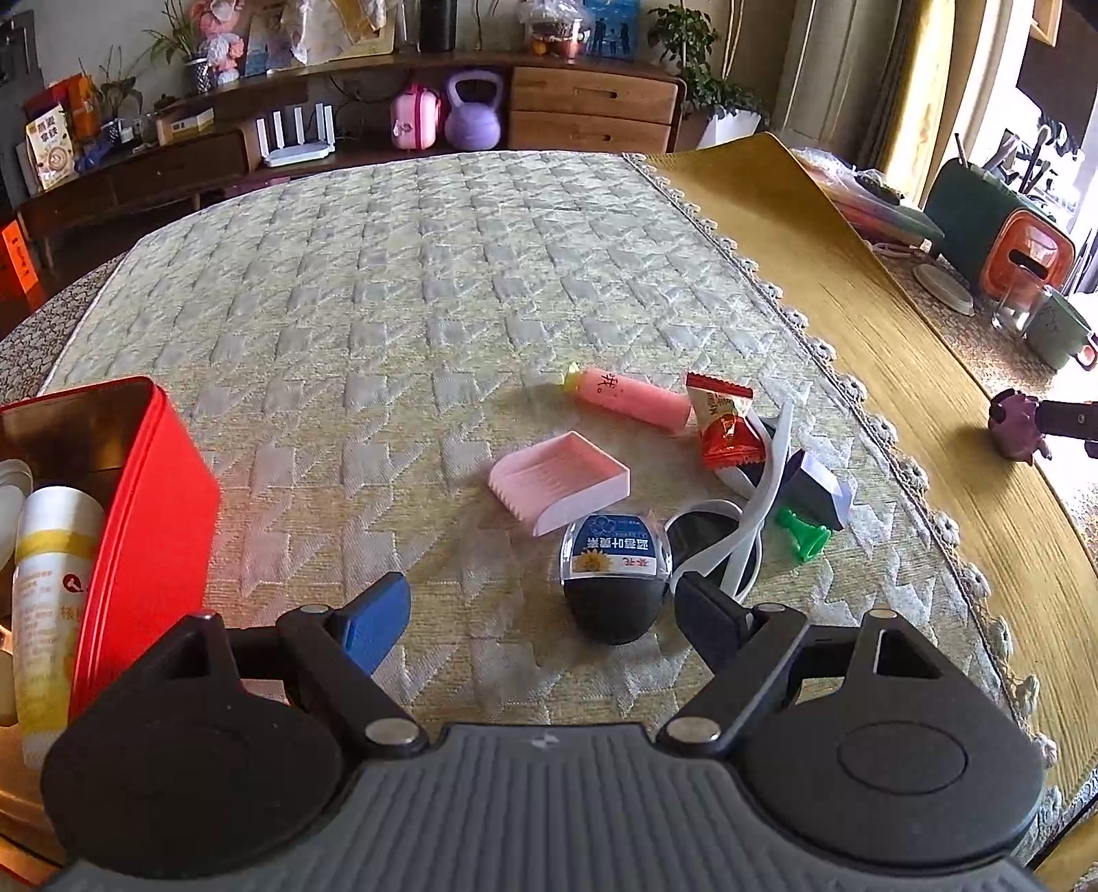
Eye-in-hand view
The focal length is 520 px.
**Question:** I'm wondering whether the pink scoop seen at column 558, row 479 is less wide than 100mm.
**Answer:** Yes.

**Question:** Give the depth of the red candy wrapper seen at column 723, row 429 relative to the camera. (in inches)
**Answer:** Approximately 8.2in.

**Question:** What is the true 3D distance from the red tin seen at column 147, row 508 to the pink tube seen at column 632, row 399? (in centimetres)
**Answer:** Roughly 20.3cm.

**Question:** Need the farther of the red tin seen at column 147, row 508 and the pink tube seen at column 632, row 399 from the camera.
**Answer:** The pink tube is further away.

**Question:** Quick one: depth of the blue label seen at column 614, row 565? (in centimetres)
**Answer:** 17.2cm from the camera.

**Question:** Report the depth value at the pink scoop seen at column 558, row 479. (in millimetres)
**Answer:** Its depth is about 198mm.

